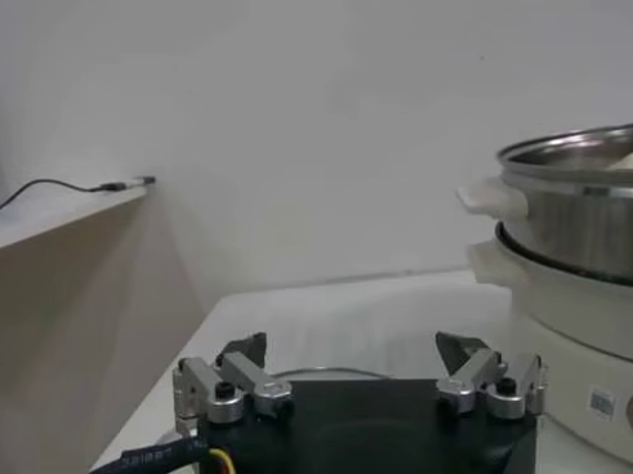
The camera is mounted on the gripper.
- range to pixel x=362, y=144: 0.659 metres.
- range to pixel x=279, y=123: 0.666 metres.
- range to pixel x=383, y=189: 0.674 metres.
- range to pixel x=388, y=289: 0.661 metres.
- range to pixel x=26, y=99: 0.707 metres.
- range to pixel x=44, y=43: 0.679 metres.
